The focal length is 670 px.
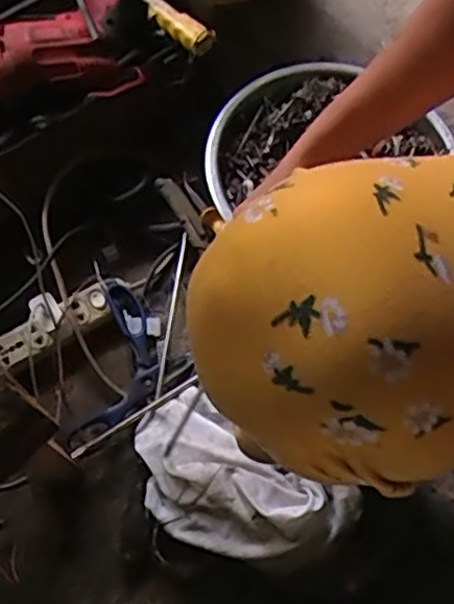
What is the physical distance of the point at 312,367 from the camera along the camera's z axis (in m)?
0.235

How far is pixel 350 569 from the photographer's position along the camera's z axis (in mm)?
649

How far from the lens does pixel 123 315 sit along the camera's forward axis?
79.0cm

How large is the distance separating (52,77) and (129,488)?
46.2cm

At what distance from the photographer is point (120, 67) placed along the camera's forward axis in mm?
792

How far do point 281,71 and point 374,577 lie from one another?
23.42 inches

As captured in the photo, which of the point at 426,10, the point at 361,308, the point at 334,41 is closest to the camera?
the point at 361,308

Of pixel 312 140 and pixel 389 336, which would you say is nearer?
pixel 389 336

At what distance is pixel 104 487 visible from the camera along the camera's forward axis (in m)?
0.748

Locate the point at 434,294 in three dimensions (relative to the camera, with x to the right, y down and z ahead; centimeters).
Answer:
(7.6, -0.2, 24.4)

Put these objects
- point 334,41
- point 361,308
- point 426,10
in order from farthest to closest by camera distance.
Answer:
point 334,41 → point 426,10 → point 361,308

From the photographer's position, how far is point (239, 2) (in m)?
0.980

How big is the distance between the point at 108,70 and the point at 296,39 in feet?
1.156

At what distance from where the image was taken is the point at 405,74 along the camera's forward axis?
1.685 feet

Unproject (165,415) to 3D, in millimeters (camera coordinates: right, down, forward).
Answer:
(-68, 127, 738)

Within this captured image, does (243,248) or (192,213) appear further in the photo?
(192,213)

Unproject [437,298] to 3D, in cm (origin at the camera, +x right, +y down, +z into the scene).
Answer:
(7.7, -0.1, 24.4)

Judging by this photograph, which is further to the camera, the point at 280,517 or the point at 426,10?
the point at 280,517

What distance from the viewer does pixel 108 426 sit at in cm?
74.5

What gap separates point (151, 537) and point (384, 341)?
0.541 meters

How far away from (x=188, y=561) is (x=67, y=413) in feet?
0.711

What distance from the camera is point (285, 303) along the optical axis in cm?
23.9

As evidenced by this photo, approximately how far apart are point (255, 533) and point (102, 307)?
0.320 m
